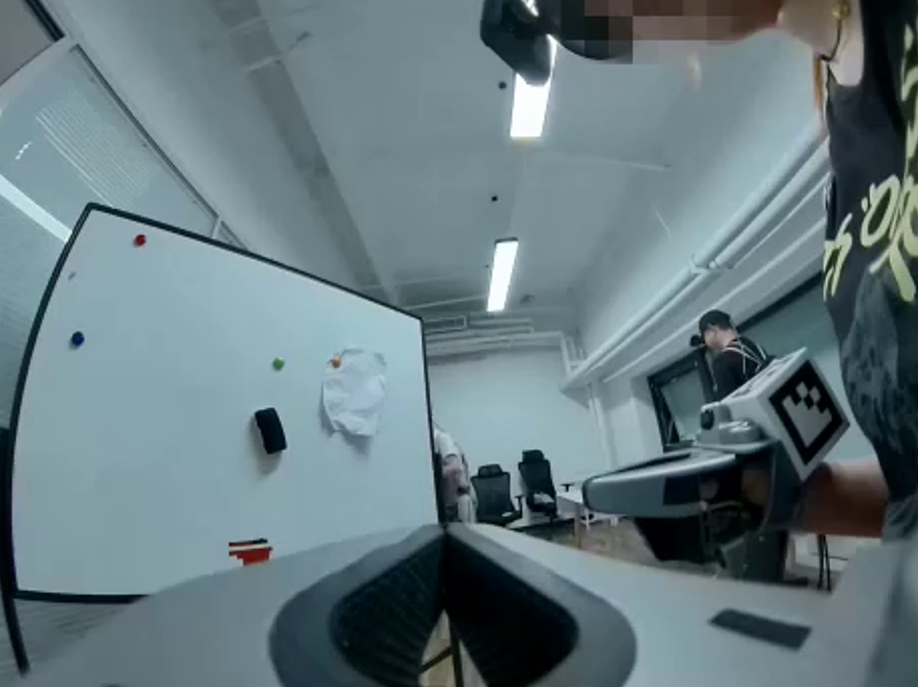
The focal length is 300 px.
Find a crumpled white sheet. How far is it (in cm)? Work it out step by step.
Location: (358, 392)
Edges: (323, 386), (383, 401)
Span in the image = √((383 − 323)² + (401 − 386)²) = 62 px
True span ≈ 18.2 cm
Distance = focal length × true span ÷ span in the image = 300 × 18.2 ÷ 62 = 88.1 cm
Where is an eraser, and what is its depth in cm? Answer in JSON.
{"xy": [268, 430], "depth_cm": 64.9}
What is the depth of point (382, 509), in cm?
84.3
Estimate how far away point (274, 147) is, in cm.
184.4
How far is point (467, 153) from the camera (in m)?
2.136
